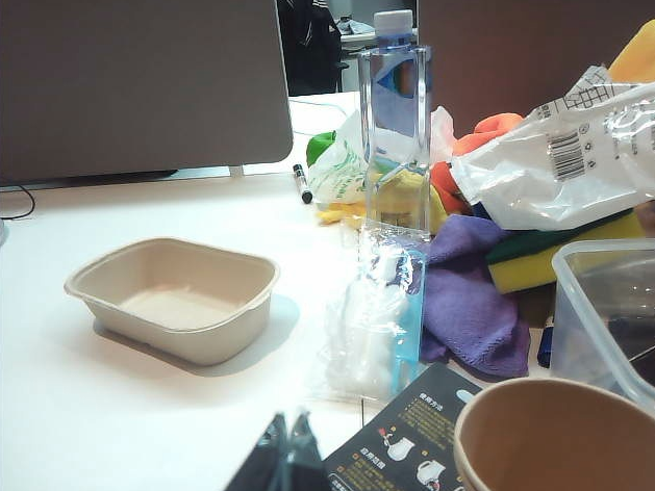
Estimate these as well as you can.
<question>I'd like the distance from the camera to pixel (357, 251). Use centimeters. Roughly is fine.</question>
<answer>40 cm</answer>
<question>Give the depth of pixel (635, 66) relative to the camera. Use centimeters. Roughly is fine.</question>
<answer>46 cm</answer>
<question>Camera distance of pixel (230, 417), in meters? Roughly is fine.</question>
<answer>0.31 m</answer>
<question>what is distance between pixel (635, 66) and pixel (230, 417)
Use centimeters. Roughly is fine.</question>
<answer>50 cm</answer>
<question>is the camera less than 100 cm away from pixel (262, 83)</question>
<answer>yes</answer>
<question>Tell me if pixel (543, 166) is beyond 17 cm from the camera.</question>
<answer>yes</answer>
